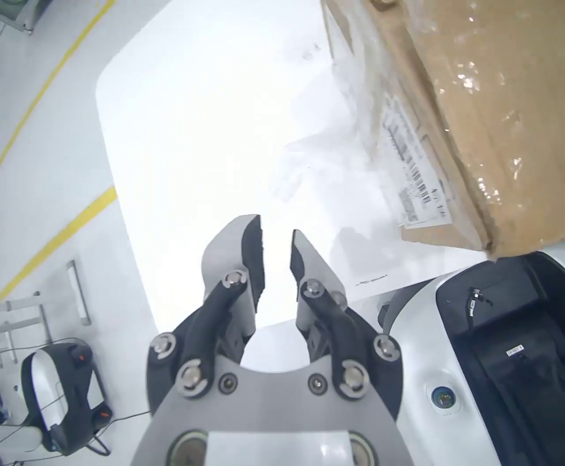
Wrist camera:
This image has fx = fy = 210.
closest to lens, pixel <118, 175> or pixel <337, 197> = Pixel <337, 197>
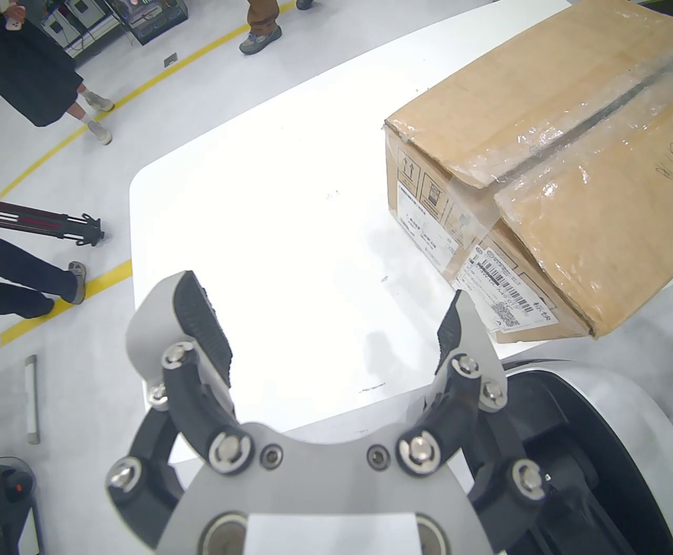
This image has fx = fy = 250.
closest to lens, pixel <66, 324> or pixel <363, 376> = Pixel <363, 376>
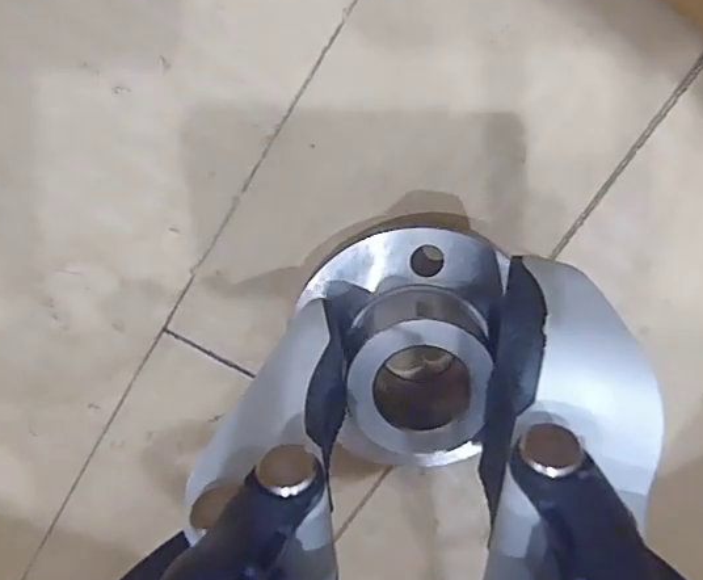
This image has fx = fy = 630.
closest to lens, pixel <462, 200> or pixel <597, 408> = Pixel <597, 408>
